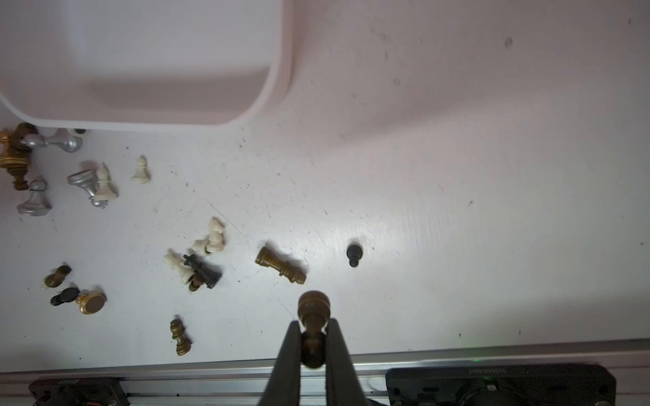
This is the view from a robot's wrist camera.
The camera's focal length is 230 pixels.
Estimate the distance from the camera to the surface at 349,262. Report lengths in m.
0.234 m
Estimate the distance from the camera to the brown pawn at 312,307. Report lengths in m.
0.093 m
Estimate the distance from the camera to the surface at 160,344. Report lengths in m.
0.319 m
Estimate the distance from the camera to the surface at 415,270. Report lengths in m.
0.224 m
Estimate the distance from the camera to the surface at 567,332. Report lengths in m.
0.212 m
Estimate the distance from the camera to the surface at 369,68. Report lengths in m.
0.187 m
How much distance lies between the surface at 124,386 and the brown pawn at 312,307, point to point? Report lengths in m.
0.460 m
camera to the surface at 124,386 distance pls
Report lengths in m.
0.357 m
